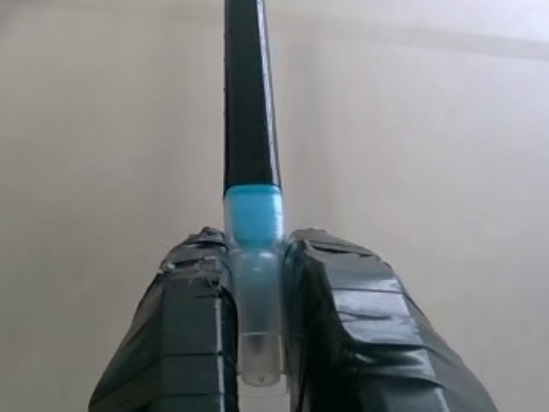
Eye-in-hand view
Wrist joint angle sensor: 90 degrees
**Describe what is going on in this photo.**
Two gripper fingers wrapped in black tape are pinching a slim, pen-like object between them. The object has a long black upper part, a blue band and a clear, see-through lower end. Behind it is a plain, pale surface.

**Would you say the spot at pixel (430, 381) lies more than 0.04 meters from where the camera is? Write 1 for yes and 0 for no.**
1

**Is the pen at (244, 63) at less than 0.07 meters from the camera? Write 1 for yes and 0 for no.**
0

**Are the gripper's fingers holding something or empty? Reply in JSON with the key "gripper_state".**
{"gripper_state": "holding something"}

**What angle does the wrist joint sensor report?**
The wrist joint sensor reports 90 degrees.

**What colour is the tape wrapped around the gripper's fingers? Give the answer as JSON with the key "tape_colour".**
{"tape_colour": "black"}

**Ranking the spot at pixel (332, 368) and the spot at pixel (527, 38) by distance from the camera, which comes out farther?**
the spot at pixel (527, 38)

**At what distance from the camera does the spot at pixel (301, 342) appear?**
0.077 meters

